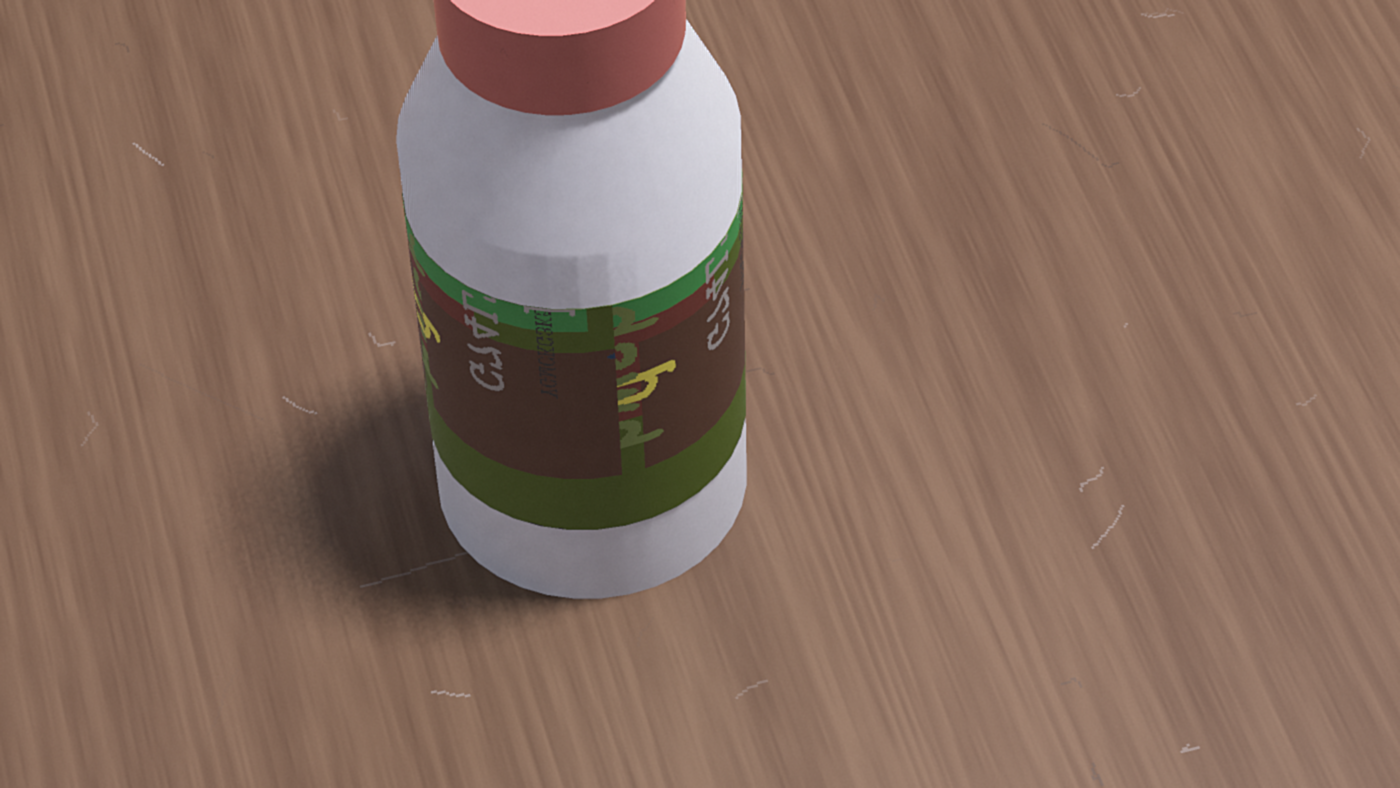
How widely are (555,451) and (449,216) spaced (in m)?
0.040

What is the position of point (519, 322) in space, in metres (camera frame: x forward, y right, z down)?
(0.443, -0.022, -0.009)

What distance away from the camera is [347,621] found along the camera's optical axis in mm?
483

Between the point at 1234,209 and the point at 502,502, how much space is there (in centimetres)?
12.5

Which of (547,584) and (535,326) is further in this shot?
(547,584)

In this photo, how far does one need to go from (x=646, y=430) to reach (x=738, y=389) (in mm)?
19

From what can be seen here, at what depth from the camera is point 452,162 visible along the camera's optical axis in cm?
43.3

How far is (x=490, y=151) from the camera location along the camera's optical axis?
429mm

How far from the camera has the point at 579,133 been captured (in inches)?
16.77

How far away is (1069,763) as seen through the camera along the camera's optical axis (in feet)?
1.529

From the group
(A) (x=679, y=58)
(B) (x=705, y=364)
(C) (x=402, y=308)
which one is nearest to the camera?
(A) (x=679, y=58)

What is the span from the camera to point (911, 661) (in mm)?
477

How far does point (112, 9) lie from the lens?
56.1 centimetres

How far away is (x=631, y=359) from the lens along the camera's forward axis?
0.449 m

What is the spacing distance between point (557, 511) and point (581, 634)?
20mm

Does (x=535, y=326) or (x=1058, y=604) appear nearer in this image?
(x=535, y=326)

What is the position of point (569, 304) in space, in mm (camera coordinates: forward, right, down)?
(440, -16, -11)
